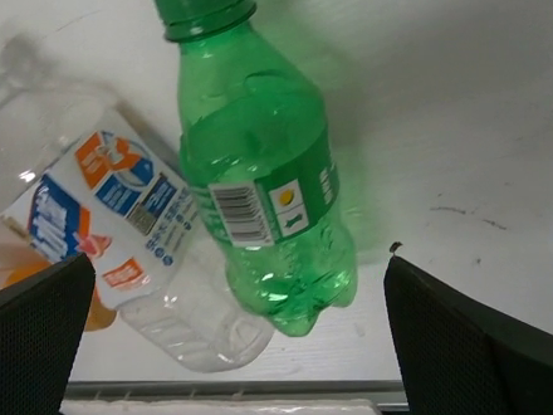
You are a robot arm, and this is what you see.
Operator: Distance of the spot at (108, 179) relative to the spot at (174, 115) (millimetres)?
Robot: 44 mm or so.
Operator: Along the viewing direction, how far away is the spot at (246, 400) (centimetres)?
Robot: The spot at (246, 400) sits about 42.0 cm away.
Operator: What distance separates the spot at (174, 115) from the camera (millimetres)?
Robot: 230 mm from the camera.
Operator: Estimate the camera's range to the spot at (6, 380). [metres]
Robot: 0.098 m or so.
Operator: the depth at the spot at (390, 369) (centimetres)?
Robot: 33.1 cm.
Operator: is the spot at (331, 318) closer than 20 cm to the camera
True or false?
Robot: false
